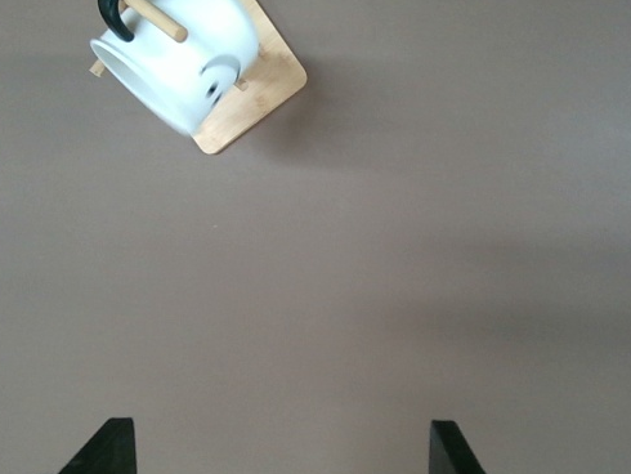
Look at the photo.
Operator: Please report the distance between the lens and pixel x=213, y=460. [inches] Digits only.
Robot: 27.3
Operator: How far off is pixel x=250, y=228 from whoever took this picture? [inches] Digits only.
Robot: 25.5
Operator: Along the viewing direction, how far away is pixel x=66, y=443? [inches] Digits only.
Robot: 28.1
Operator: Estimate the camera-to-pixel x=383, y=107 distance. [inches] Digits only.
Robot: 24.2
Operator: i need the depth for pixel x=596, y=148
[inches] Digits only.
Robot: 23.4
